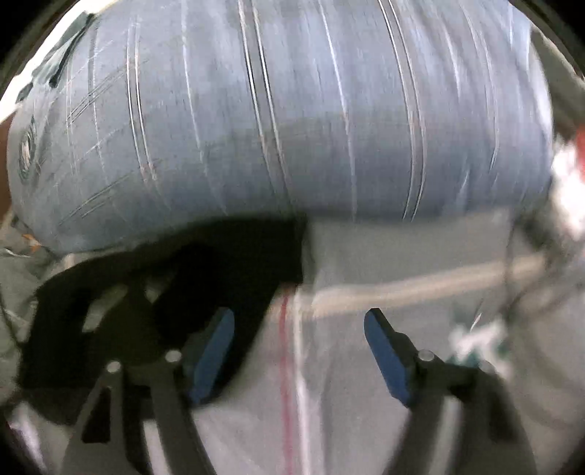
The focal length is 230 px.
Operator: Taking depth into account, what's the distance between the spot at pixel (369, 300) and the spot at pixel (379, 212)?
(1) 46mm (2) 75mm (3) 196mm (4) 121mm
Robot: (4)
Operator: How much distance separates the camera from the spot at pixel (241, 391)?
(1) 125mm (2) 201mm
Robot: (1)
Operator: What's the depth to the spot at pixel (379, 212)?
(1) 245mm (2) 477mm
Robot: (1)
